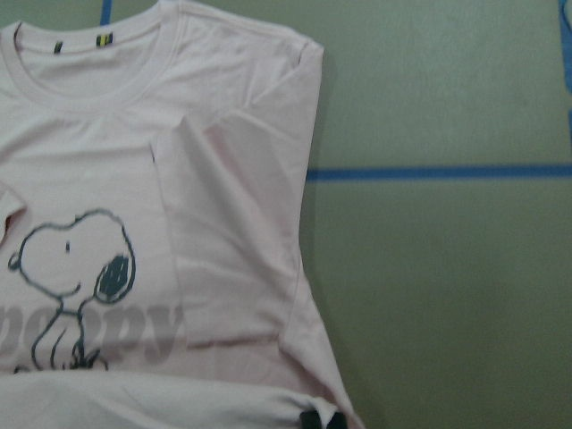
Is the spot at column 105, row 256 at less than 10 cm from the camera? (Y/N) N
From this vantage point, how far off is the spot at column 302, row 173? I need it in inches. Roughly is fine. approx. 13 in
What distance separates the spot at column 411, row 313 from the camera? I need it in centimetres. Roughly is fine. approx. 29 cm
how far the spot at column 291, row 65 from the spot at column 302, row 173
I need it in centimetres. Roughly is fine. approx. 10 cm
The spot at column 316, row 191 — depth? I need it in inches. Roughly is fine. approx. 13 in
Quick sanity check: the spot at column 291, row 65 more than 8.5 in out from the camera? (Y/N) Y
